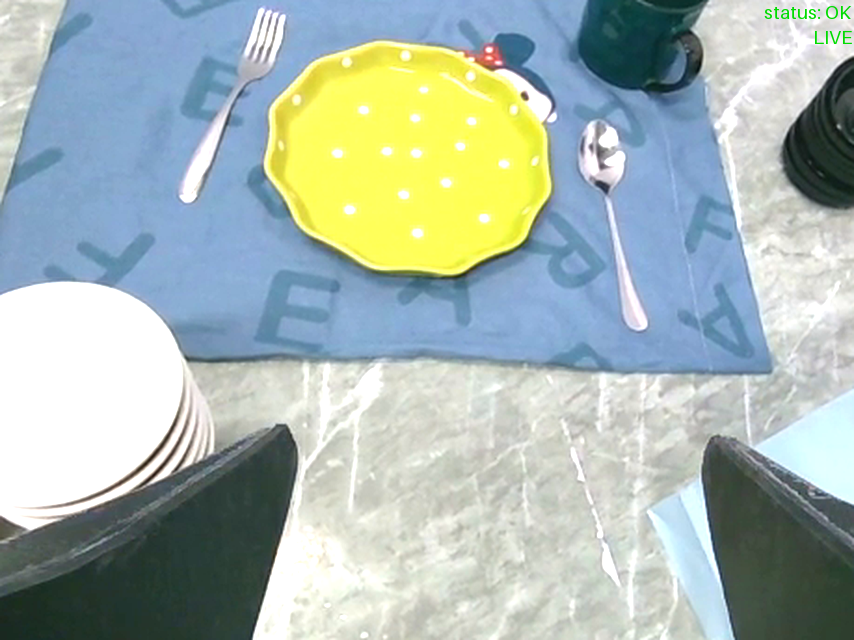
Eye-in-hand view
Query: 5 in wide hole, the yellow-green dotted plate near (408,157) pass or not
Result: no
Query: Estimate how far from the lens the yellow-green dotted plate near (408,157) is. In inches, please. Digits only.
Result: 20.2
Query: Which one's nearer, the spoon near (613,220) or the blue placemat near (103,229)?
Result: blue placemat
